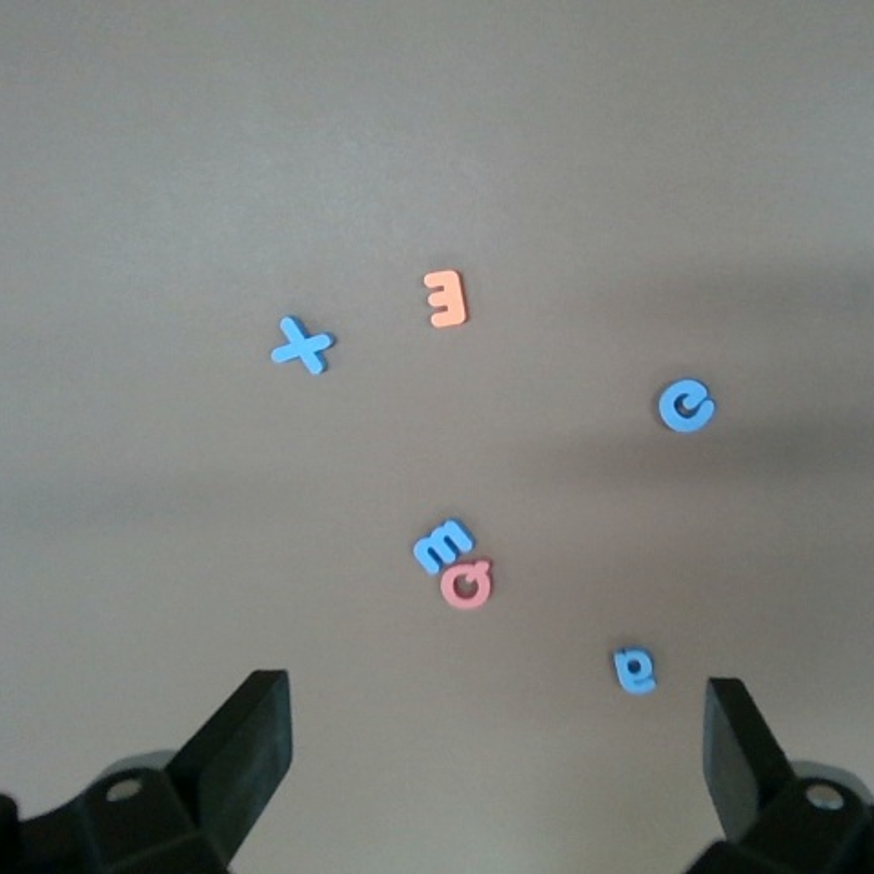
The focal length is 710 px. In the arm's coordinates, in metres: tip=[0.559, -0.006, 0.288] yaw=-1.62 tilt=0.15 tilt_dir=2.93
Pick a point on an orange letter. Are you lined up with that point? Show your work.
Orange letter: at (447, 299)
Going straight down, the gripper lands at: (537, 433)
Error right in the picture ≈ -0.051 m
Error up in the picture ≈ 0.085 m
Picture right, in the arm's axes = (cos(yaw), sin(yaw)) = (cos(-1.62), sin(-1.62)) = (-0.049, -0.999)
Picture up, in the arm's axes = (-sin(yaw), cos(yaw)) = (0.999, -0.049)
Move = error right × picture right + error up × picture up = -0.051 × (-0.049, -0.999) + 0.085 × (0.999, -0.049) = (0.087, 0.047) m
Goal = tip + move = (0.559, -0.006) + (0.087, 0.047) = (0.646, 0.041) m
Length of the move = √(0.087² + 0.047²) = 0.099 m
Lined up (within 0.02 m)? 0.099 ≥ 0.02, so no
